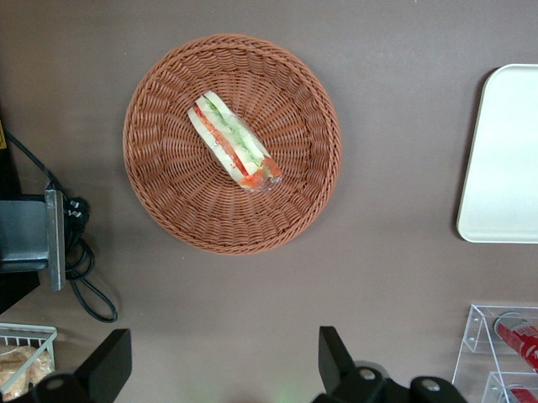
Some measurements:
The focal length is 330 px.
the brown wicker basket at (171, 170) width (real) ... 28.6 cm
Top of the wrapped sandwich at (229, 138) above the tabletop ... 13.1 cm
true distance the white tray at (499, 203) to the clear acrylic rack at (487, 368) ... 32.1 cm
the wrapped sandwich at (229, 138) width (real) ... 5.2 cm
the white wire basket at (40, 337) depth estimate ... 56.2 cm
